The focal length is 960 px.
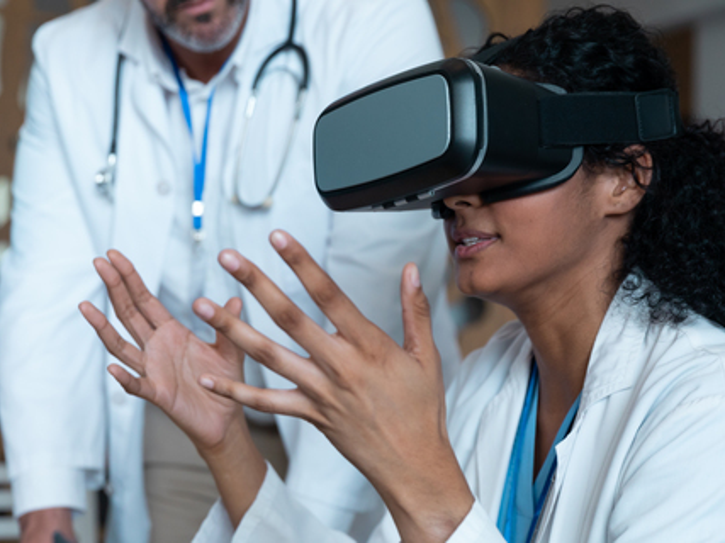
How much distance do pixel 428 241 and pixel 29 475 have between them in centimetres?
71

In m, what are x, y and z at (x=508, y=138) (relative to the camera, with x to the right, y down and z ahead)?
(0.14, -0.13, 0.92)

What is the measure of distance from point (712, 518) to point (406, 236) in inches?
27.8

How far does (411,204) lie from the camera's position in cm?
105

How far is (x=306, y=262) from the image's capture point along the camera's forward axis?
2.79 ft

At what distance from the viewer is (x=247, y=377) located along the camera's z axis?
1.55 m

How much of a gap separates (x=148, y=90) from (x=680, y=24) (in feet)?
8.98

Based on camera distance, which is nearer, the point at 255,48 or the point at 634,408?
the point at 634,408

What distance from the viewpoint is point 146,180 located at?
156 cm

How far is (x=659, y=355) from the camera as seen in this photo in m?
1.04

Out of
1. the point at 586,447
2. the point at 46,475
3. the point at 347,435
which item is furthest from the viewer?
the point at 46,475

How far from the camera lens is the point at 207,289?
154 centimetres

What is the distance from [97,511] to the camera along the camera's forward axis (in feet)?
9.31

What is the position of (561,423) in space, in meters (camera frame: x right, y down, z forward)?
(0.24, 0.19, 1.20)

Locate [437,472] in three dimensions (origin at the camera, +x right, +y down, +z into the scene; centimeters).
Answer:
(7, 19, 89)

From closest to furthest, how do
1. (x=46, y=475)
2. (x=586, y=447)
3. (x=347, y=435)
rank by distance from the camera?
(x=347, y=435)
(x=586, y=447)
(x=46, y=475)

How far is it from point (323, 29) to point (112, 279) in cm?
67

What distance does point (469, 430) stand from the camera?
1.32 metres

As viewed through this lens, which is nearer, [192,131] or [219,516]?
[219,516]

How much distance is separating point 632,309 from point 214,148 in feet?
2.44

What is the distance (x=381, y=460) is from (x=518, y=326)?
1.83ft

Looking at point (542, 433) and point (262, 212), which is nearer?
point (542, 433)

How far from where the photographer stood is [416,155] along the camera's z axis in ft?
2.96
